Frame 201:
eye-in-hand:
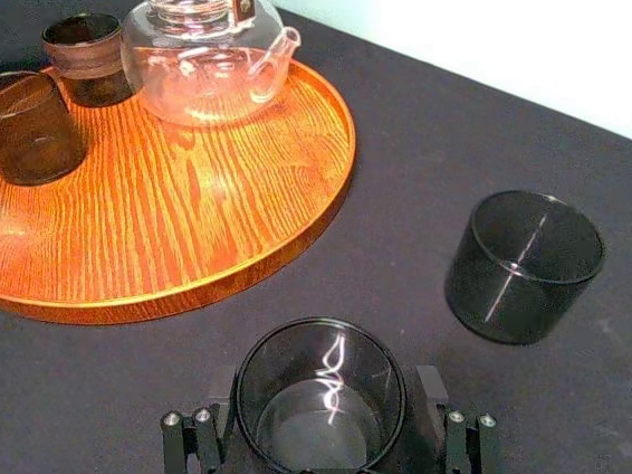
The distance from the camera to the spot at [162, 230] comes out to thirty centimetres.
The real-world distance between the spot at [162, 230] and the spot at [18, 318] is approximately ten centimetres.
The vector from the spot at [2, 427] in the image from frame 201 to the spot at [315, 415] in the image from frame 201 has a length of sixteen centimetres.
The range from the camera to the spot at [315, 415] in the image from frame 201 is twenty centimetres.
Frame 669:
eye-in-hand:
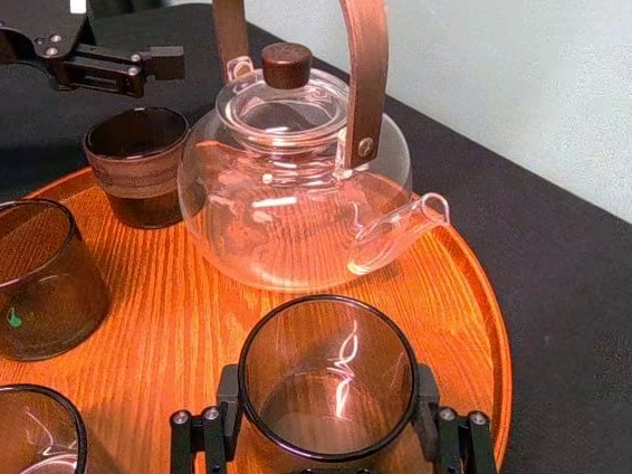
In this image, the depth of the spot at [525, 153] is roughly thirty-eight centimetres.
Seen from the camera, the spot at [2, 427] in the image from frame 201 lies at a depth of twenty-one centimetres.
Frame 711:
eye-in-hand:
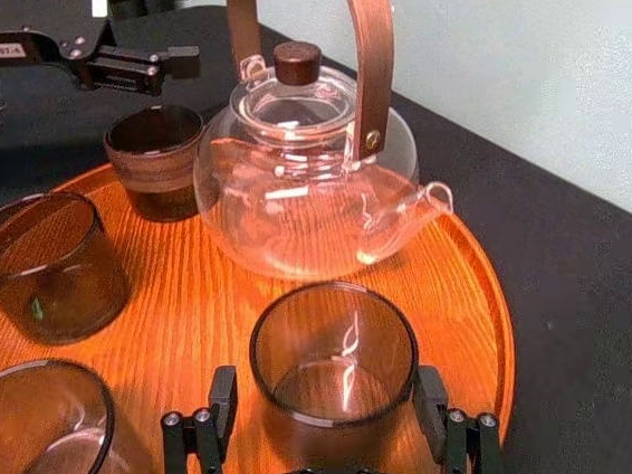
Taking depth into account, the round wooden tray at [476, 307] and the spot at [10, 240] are twenty-seven centimetres apart.
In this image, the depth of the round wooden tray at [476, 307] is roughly twenty-six centimetres.
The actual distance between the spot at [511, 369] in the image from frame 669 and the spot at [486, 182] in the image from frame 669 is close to seventeen centimetres.
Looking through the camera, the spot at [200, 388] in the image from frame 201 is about twenty-three centimetres away.
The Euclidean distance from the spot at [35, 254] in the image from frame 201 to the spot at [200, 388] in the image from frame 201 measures fifteen centimetres.
